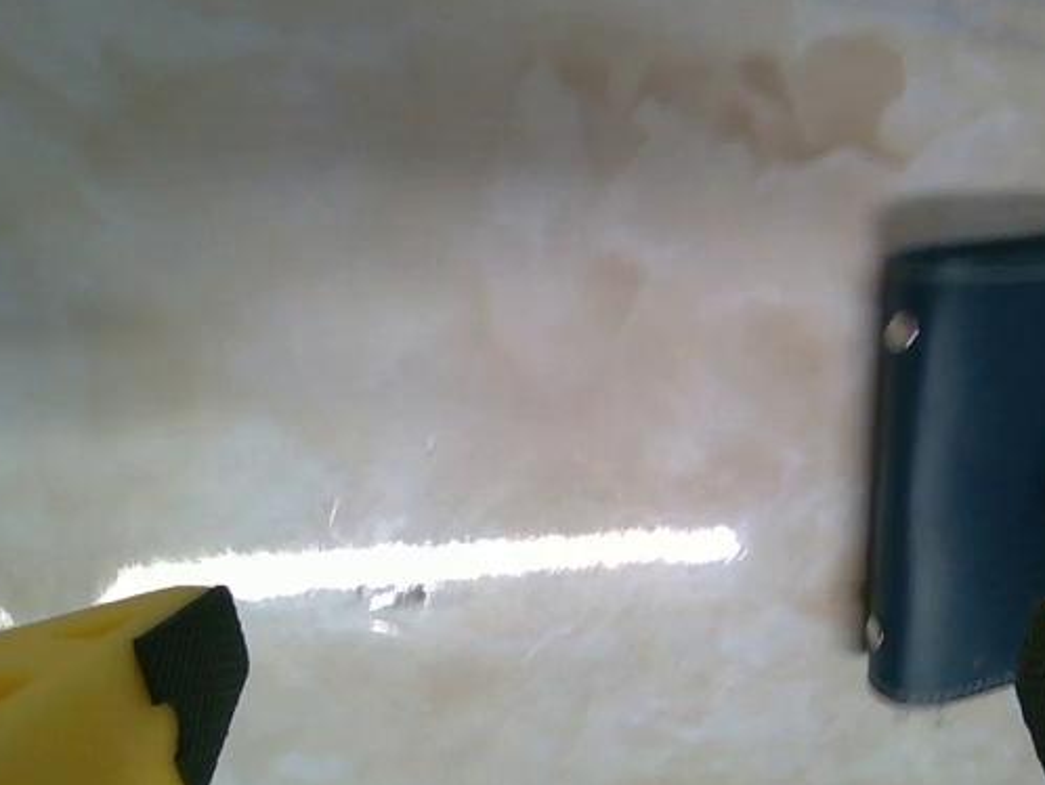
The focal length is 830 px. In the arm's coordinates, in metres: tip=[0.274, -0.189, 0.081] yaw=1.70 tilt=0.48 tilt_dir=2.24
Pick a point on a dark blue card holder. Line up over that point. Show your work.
Dark blue card holder: pixel (1022, 414)
Where the gripper would land: (480, 443)
Gap right in the picture ≈ 0.115 m
Gap up in the picture ≈ -0.001 m
Picture right, in the arm's axes = (cos(yaw), sin(yaw)) = (cos(1.70), sin(1.70)) = (-0.129, 0.992)
Picture up, in the arm's axes = (-sin(yaw), cos(yaw)) = (-0.992, -0.129)
Move = gap right × picture right + gap up × picture up = 0.115 × (-0.129, 0.992) + (-0.001) × (-0.992, -0.129) = (-0.014, 0.114) m
Target = tip + move = (0.274, -0.189) + (-0.014, 0.114) = (0.260, -0.075) m
Length of the move = √((-0.014)² + 0.114²) = 0.115 m
Lined up before the move (within 0.02 m)? 0.115 ≥ 0.02, so no
